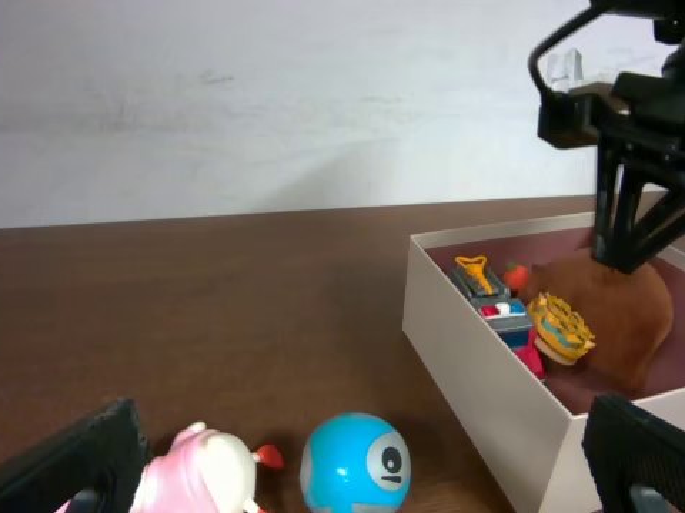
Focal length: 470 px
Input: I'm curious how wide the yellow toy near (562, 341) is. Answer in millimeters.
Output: Just about 49 mm.
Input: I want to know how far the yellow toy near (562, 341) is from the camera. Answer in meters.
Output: The camera is 0.316 m from the yellow toy near (562, 341).
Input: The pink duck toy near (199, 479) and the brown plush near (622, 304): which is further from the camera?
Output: That would be the brown plush.
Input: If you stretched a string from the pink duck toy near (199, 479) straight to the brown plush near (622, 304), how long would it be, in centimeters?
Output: ~29.3 cm
